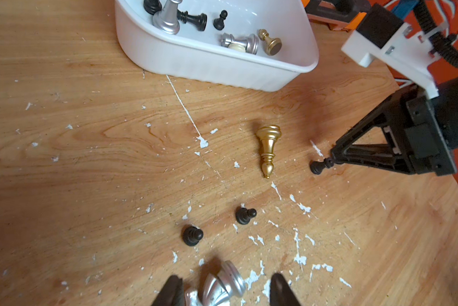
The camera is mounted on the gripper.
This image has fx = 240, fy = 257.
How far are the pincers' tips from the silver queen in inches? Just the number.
10
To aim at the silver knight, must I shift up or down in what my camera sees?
down
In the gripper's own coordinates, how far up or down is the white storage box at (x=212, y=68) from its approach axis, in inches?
up by 2
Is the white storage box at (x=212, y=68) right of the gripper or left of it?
left
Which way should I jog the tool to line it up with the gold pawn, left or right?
right
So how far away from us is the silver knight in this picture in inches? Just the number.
7
